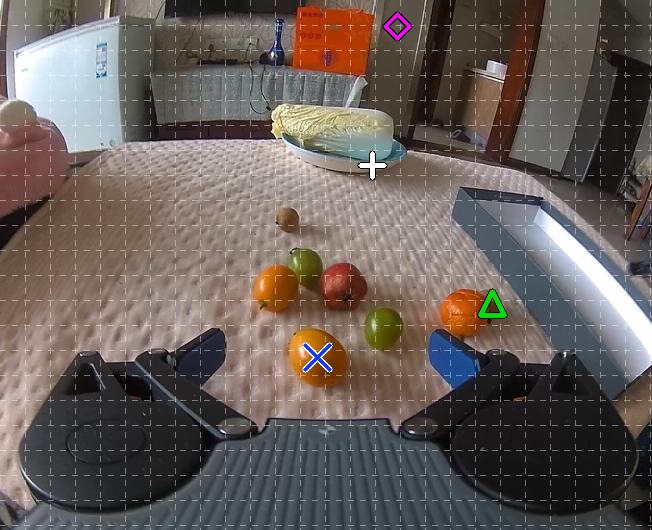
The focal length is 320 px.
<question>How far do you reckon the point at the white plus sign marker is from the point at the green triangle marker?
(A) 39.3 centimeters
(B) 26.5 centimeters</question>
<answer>B</answer>
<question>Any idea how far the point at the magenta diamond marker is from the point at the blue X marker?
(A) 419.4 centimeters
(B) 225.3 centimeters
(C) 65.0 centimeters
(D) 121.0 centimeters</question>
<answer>B</answer>
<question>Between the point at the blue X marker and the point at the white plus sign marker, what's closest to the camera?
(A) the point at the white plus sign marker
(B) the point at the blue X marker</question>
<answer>B</answer>
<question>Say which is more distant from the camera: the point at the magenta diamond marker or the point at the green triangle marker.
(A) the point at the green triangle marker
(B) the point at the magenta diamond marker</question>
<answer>B</answer>
